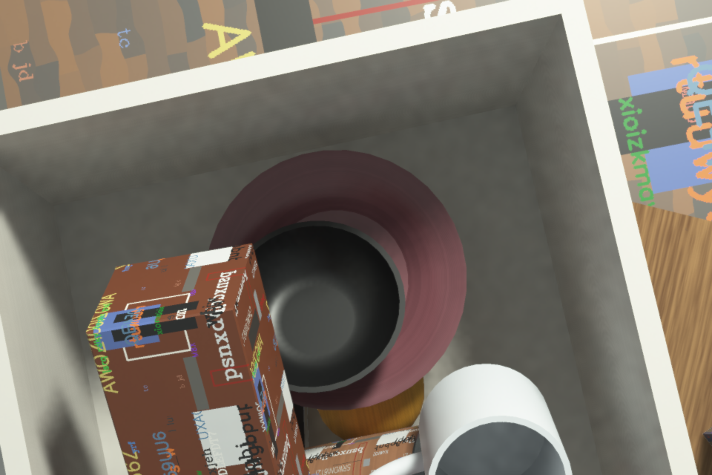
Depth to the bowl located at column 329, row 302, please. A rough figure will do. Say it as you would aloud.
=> Eighty-eight centimetres.
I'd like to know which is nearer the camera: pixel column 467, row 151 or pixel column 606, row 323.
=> Pixel column 606, row 323.
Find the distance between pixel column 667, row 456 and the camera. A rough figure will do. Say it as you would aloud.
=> Seventy-three centimetres.
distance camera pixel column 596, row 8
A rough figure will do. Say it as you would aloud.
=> Ninety-eight centimetres.
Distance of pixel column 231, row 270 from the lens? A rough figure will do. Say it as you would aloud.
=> Seventy-four centimetres.
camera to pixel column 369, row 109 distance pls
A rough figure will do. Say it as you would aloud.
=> Eighty-eight centimetres.
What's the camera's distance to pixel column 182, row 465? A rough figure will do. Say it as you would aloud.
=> Seventy-three centimetres.
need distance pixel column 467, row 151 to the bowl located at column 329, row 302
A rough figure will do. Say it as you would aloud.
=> Fourteen centimetres.
